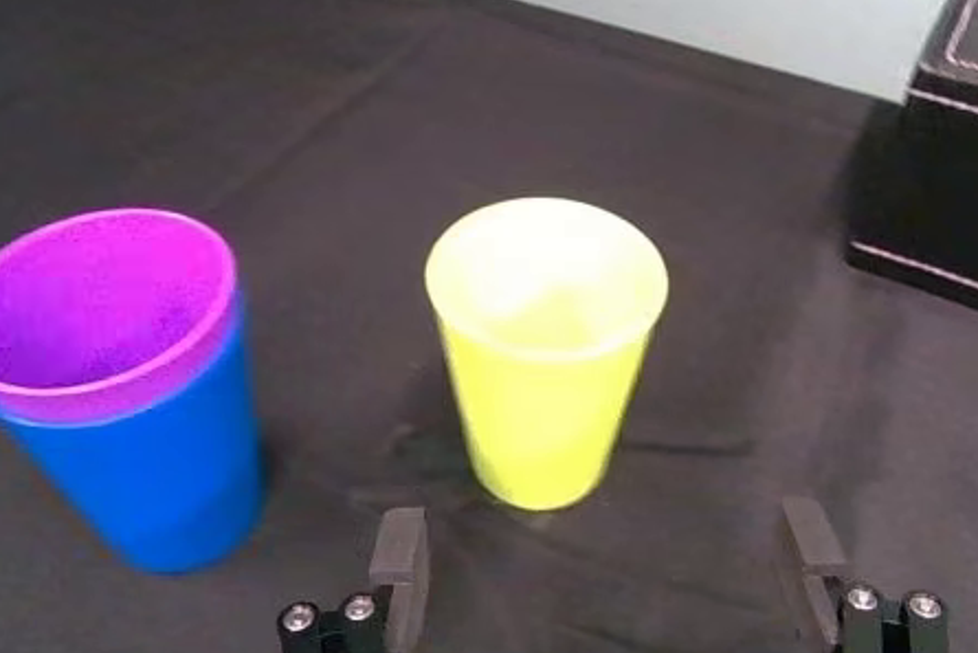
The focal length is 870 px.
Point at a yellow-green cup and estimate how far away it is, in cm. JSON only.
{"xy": [546, 286], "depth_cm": 27.0}
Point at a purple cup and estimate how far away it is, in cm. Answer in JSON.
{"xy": [86, 319], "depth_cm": 24.0}
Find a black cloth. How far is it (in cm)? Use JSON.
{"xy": [78, 53], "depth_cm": 47.8}
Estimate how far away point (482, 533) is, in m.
0.267
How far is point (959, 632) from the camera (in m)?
0.249
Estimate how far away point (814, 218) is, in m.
0.394
